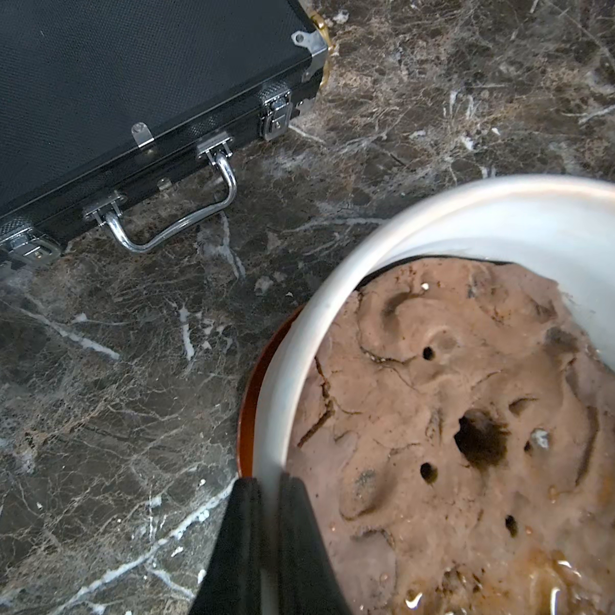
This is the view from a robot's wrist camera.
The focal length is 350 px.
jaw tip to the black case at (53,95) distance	0.27 m
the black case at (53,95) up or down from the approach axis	up
